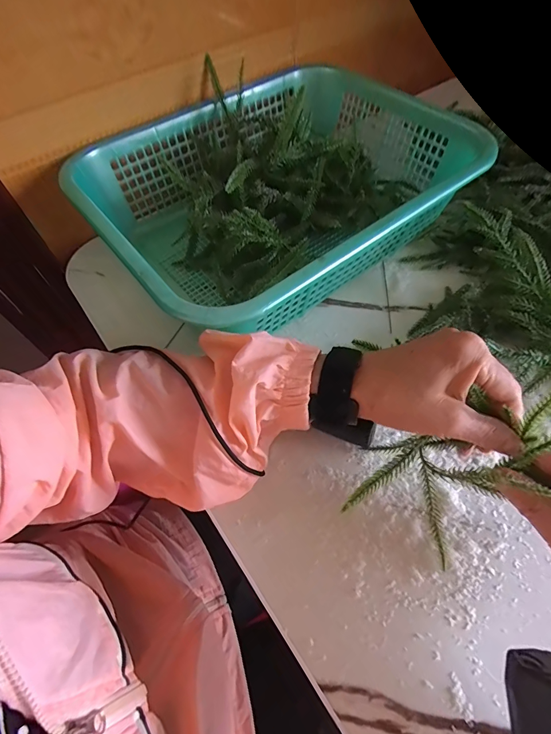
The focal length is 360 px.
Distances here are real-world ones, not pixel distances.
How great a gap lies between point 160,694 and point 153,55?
60.1cm

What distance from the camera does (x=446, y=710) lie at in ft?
0.728

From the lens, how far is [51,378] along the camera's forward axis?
26.2 cm

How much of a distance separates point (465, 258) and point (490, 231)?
6.3cm

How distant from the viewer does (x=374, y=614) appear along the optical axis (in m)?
0.249

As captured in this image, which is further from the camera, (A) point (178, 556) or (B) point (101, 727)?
(A) point (178, 556)

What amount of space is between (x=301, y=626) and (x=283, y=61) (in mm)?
636

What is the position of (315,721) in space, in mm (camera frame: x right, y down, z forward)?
(40, 353, 360)

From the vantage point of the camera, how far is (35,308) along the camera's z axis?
0.499m

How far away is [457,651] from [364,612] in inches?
2.43

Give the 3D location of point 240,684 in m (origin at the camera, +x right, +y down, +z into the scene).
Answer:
(-0.037, 0.336, 0.382)

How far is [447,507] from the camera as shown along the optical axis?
0.281m

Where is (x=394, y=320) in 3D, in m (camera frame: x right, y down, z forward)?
(0.127, -0.049, 0.385)

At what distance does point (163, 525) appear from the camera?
459mm

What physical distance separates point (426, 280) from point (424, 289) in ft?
0.050

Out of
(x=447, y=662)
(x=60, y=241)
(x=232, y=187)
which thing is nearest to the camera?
(x=447, y=662)

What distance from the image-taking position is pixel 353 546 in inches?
10.68

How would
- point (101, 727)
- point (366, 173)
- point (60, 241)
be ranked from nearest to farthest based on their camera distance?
point (101, 727), point (366, 173), point (60, 241)

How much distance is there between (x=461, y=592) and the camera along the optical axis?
254 millimetres

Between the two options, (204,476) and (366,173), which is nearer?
(204,476)

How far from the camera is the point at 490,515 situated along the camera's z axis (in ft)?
0.917

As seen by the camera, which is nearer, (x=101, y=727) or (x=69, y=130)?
(x=101, y=727)

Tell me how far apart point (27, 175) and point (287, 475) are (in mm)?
405
